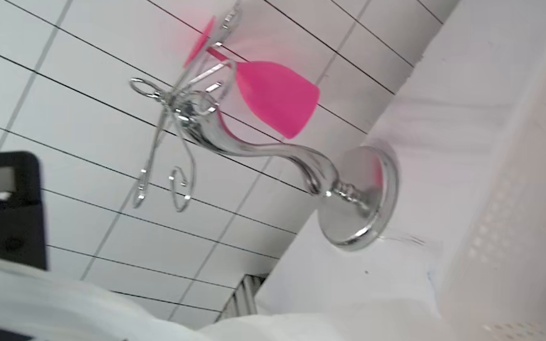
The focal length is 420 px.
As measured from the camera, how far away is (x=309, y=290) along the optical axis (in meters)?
0.638

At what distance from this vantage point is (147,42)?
574mm

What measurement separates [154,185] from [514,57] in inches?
21.39

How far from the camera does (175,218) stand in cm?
73.1

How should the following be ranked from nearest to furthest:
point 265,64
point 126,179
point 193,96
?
point 193,96 → point 265,64 → point 126,179

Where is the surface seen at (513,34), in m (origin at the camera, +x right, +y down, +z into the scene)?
(0.306, -0.161, 0.481)

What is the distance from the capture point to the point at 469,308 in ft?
1.112

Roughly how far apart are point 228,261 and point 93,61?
0.398 metres

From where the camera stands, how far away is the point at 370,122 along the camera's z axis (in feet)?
2.343

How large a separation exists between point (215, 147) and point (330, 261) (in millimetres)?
234

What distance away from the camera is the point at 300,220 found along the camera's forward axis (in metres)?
0.803

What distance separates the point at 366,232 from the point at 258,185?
0.782 feet

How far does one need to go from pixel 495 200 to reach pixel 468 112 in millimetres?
201

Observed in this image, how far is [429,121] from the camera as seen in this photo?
0.553 metres

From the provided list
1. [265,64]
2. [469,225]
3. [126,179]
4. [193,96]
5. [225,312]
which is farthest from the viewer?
[225,312]

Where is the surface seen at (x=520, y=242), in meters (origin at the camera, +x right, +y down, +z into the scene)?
(0.221, 0.061, 0.349)

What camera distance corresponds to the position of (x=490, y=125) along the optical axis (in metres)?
0.467

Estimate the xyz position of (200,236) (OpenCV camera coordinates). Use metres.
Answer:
(-0.119, 0.103, 0.761)

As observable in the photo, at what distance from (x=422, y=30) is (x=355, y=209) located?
30.5 centimetres

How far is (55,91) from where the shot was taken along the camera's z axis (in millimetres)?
581

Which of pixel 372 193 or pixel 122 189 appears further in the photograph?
pixel 122 189

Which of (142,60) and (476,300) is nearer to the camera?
(476,300)

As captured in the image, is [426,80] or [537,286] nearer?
[537,286]
